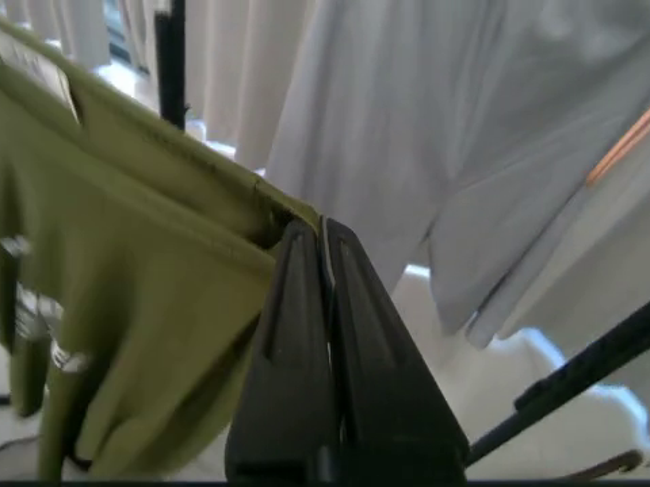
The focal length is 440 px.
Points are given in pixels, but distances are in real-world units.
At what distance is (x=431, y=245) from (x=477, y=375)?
70.5 cm

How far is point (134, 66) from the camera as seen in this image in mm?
1780

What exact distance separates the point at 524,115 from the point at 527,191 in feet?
0.392

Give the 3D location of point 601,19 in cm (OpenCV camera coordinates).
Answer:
(25.4, -20.7, 42.8)

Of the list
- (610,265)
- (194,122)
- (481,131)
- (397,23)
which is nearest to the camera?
(397,23)

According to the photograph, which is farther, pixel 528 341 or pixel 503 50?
pixel 528 341

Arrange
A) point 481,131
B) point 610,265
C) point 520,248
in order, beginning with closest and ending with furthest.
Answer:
point 481,131 → point 520,248 → point 610,265

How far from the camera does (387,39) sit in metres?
0.398

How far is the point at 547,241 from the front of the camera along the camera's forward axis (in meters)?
0.641

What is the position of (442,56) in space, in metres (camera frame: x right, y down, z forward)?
(0.107, -0.174, 0.417)

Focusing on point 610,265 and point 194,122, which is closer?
point 610,265

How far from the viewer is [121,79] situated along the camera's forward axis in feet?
5.642

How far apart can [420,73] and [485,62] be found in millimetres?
62

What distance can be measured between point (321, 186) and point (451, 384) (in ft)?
2.757

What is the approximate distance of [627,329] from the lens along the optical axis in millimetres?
496

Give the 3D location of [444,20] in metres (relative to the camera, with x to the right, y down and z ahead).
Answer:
(0.104, -0.195, 0.392)

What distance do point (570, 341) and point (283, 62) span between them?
1.111 m

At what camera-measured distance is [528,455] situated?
1.088 metres

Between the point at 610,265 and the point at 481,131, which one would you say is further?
the point at 610,265

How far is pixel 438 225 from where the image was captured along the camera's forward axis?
0.602 metres

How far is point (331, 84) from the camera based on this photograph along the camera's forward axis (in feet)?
1.399

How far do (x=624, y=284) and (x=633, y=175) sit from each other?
0.278 m

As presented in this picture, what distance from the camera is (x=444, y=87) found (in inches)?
17.45
